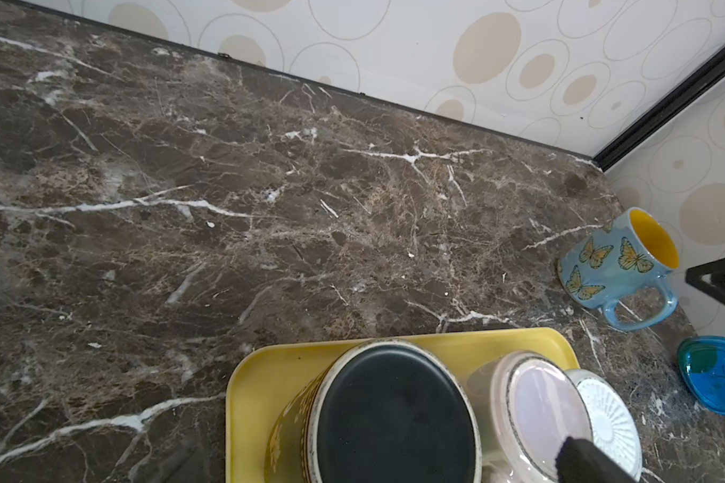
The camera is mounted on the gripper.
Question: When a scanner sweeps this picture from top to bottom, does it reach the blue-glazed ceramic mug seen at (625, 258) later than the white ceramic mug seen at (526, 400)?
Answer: no

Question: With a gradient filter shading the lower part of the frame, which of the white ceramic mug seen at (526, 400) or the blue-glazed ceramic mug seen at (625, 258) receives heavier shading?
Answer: the white ceramic mug

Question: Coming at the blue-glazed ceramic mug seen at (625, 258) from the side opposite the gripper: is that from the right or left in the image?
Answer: right

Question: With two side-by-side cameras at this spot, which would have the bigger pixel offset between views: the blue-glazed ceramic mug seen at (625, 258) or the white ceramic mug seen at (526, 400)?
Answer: the white ceramic mug

